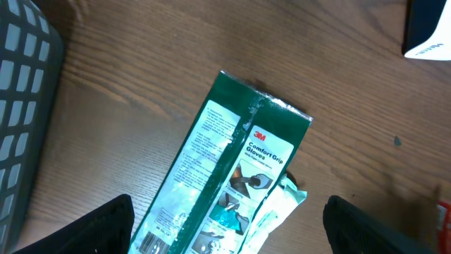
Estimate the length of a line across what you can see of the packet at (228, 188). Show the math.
Actual size ≈ 12.9 cm
Opposite edges: (174, 160), (260, 206)
Size in the image = √((260 − 174)² + (206 − 160)²) = 98 px
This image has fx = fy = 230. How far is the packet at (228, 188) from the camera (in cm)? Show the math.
Depth = focal length × actual size / size in the image = 230 × 12.9 / 98 = 30.3 cm
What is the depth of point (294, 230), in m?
0.34
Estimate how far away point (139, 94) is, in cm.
31.1
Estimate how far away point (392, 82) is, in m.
0.34
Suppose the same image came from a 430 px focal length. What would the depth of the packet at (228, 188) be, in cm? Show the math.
Depth = focal length × actual size / size in the image = 430 × 12.9 / 98 = 56.6 cm
